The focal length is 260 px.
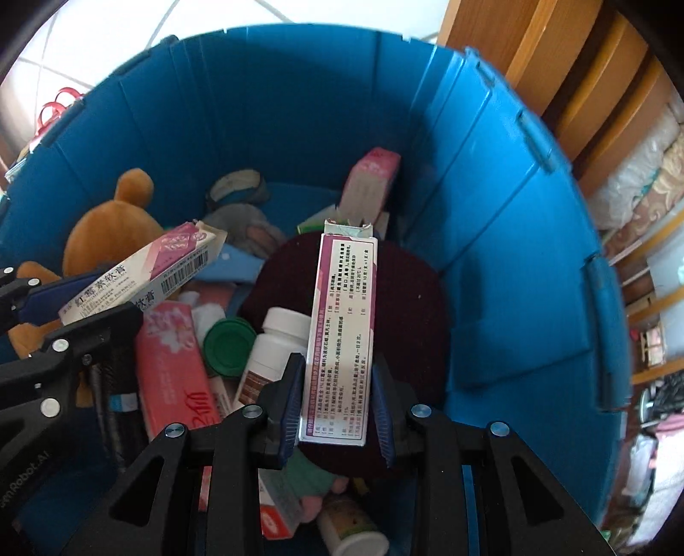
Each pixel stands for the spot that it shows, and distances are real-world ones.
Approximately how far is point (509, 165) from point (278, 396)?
183mm

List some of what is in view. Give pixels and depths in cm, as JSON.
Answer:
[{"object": "pink tissue pack", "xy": [175, 364], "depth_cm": 13.4}, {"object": "green lid", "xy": [226, 342], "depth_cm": 16.1}, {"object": "dark maroon cloth", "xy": [406, 308], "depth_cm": 18.4}]

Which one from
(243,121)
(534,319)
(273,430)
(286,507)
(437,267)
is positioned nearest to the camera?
(273,430)

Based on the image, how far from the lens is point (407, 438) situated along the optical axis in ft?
0.228

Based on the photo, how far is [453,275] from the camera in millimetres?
196

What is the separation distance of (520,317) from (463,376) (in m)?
0.062

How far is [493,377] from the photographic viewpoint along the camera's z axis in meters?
0.126

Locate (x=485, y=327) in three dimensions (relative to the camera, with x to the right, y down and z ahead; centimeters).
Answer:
(9.1, 2.3, 14.5)

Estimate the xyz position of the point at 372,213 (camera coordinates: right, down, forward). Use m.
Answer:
(0.042, -0.094, 0.316)

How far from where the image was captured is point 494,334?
0.134 m

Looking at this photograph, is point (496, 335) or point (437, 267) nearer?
point (496, 335)

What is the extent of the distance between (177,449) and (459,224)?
0.740 ft

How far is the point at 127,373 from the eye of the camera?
11.1 centimetres

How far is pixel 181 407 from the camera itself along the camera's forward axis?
0.124 meters

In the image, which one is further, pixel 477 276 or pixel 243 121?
pixel 243 121

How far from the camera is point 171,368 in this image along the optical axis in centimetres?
13.1

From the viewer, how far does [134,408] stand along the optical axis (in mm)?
108

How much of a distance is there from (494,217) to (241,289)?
236 mm
